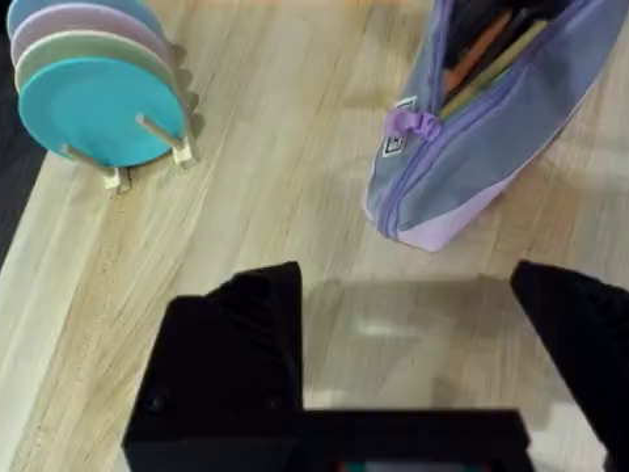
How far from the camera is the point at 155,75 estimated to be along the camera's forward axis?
0.335 metres

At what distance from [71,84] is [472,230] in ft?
0.975

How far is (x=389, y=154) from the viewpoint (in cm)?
30.4

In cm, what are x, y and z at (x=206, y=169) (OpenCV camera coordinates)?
(-9.2, -5.6, 40.4)

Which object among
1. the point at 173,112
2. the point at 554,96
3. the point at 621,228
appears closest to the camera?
the point at 554,96

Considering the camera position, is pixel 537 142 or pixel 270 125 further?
pixel 270 125

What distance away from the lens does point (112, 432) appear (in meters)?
0.373

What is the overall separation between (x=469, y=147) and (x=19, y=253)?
0.399 metres

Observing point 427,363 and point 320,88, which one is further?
point 320,88

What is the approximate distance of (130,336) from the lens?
38.7cm

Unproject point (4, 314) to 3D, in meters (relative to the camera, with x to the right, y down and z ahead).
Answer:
(-0.280, 0.070, 0.421)

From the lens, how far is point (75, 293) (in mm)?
408

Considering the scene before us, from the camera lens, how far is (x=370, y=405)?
1.091 ft

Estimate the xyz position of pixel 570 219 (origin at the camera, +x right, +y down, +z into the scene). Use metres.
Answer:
(0.174, -0.011, 0.330)

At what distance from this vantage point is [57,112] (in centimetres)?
34.0

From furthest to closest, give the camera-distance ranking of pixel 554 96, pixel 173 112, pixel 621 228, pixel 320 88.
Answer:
pixel 320 88 > pixel 173 112 > pixel 621 228 > pixel 554 96

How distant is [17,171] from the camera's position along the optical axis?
1557 mm

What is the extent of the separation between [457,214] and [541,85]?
9.0 cm

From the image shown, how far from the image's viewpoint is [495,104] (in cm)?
26.9

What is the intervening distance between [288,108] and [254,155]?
0.048m

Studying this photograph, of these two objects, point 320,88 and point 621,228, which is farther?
point 320,88

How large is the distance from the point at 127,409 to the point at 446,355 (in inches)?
9.83

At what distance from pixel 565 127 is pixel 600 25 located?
0.067 metres
